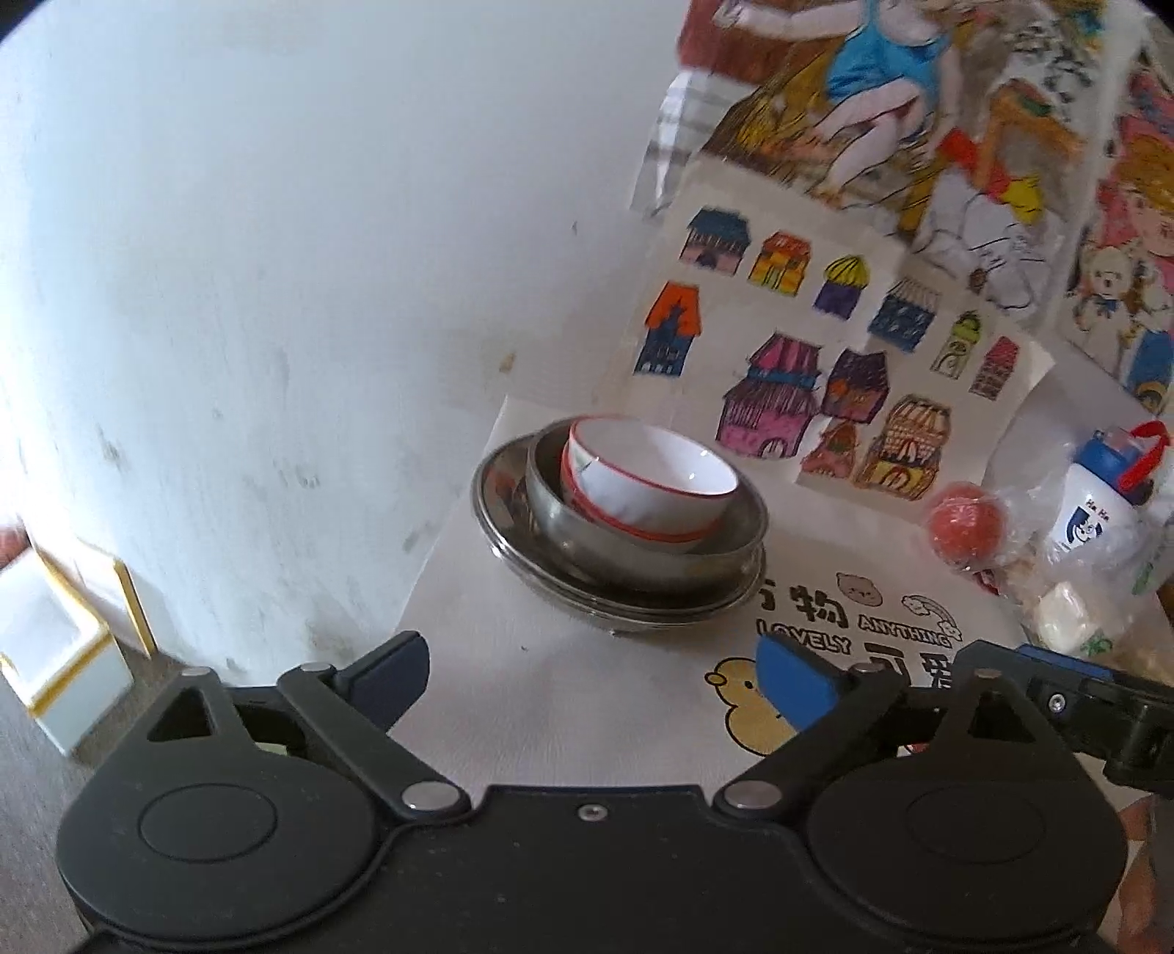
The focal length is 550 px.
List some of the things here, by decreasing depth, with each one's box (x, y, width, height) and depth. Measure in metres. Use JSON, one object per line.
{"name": "paper with house drawings", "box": [597, 156, 454, 363], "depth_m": 0.402}
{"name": "red ball", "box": [924, 482, 82, 88], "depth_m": 0.395}
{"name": "metal plate", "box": [471, 435, 294, 197], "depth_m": 0.273}
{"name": "stainless steel bowl", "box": [526, 419, 243, 174], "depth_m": 0.245}
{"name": "white bowl", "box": [566, 417, 173, 127], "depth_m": 0.238}

